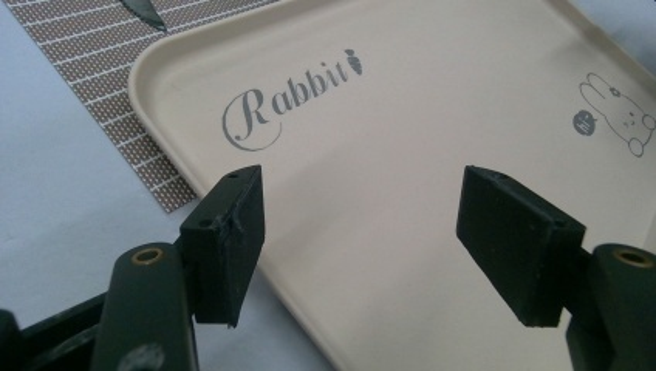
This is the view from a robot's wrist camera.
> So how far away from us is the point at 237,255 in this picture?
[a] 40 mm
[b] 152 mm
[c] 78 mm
c
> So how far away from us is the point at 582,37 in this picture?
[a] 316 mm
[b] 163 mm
a
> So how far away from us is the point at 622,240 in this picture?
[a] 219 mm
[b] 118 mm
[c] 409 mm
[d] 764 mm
a
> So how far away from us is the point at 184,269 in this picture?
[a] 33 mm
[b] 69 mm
b
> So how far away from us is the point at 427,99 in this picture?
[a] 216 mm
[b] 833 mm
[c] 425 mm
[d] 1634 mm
a
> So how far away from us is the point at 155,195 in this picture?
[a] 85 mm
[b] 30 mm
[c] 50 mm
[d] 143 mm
d
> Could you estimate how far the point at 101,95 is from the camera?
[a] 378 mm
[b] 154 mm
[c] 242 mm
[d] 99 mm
b
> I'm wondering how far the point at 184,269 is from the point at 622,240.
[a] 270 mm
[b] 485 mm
a
